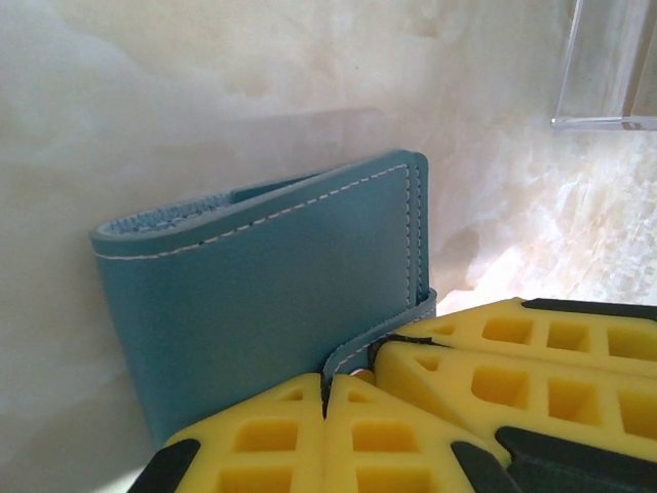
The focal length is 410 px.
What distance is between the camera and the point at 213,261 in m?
0.070

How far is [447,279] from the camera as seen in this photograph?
0.145 metres

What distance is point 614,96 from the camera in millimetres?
151

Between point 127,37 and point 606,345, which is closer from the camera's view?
point 127,37

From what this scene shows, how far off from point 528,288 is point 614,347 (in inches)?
4.60

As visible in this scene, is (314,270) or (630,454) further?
(314,270)

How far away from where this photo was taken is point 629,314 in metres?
0.089

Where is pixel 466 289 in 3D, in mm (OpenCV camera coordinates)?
(56, 15, 156)

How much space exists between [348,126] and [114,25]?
5.2cm

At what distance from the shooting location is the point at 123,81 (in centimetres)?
6.4

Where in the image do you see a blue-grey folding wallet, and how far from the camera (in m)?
[272,282], 0.079 m

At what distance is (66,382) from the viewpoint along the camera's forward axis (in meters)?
0.070

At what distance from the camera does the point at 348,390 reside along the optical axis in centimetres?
8.3

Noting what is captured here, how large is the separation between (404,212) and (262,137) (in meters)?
0.039

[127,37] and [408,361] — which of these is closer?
[127,37]

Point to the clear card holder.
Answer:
(611, 72)

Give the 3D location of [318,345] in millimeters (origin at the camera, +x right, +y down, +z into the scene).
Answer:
(-1, 21, 90)

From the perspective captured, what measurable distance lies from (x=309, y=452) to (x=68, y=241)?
0.166ft

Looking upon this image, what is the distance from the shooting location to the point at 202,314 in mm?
71
